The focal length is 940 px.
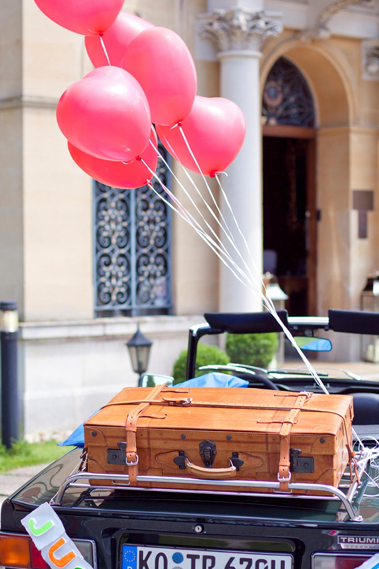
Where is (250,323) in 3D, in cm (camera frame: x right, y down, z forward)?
(33, 21, 501)

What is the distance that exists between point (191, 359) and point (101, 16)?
196 cm

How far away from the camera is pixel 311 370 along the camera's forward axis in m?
4.54

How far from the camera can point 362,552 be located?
3.22m

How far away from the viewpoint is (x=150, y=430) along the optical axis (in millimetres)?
3424

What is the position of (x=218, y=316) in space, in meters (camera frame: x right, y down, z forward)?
(0.15, 0.17, 5.07)

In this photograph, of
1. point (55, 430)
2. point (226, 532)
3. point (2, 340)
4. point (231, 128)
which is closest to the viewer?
point (226, 532)

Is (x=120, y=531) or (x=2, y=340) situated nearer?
(x=120, y=531)

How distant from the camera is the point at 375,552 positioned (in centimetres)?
320

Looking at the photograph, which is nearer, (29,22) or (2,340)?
(2,340)

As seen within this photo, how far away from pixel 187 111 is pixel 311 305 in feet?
26.8

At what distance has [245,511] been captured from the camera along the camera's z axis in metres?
3.36

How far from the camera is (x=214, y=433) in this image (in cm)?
336

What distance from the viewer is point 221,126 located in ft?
18.2

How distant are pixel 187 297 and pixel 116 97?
6.56 m

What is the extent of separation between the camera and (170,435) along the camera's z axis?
3403 mm

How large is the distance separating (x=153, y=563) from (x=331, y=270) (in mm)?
9694

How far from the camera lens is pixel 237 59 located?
1073 centimetres

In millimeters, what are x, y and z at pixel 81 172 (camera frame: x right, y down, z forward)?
(-1144, -1181, 10012)

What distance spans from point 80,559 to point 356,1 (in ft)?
31.1

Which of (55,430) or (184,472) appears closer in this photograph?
(184,472)

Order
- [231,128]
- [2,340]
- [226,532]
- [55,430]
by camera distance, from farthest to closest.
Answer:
[55,430], [2,340], [231,128], [226,532]

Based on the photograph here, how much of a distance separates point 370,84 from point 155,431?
1025 centimetres
